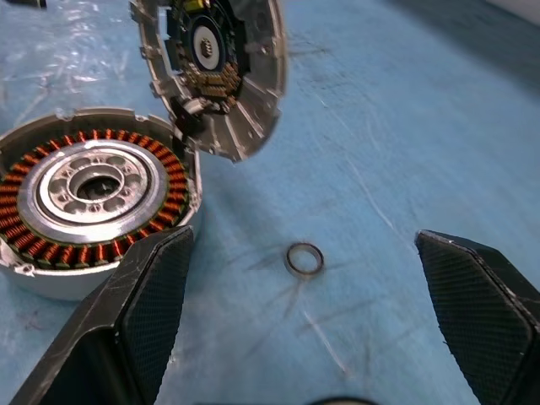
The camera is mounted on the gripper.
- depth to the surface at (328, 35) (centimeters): 32.5
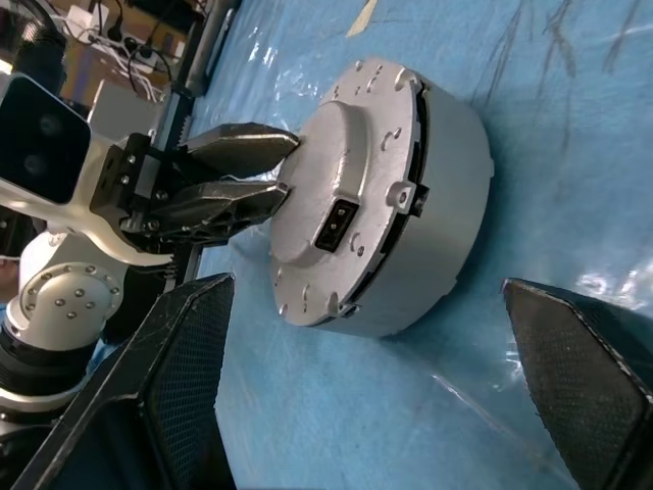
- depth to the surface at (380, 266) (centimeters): 10.4
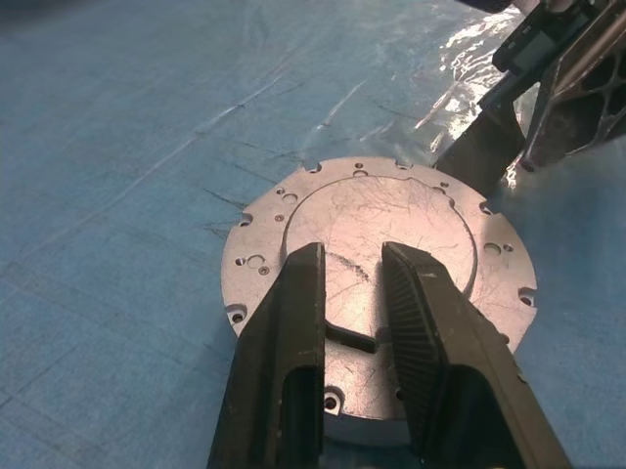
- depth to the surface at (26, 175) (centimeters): 20.9
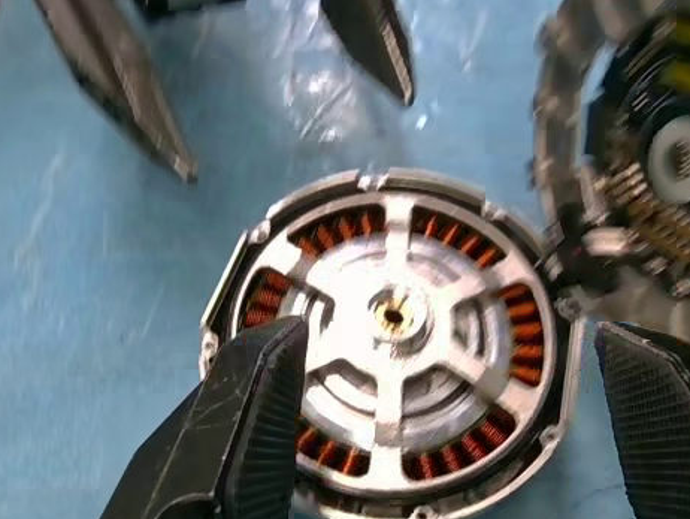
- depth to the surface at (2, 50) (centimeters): 25.5
